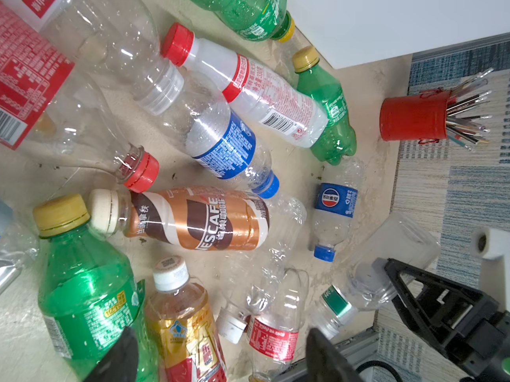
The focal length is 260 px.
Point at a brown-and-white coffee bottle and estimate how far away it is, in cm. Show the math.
Pixel: (198, 219)
Edge pixels: (179, 188), (179, 246)
Apparent size = 246 - 188 = 58 px
Physical size ≈ 4.7 cm
Distance from the camera = focal length · physical size / apparent size = 260 · 4.7 / 58 = 21.1 cm
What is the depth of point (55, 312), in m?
0.164
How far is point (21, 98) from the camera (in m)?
0.135
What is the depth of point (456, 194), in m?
0.635
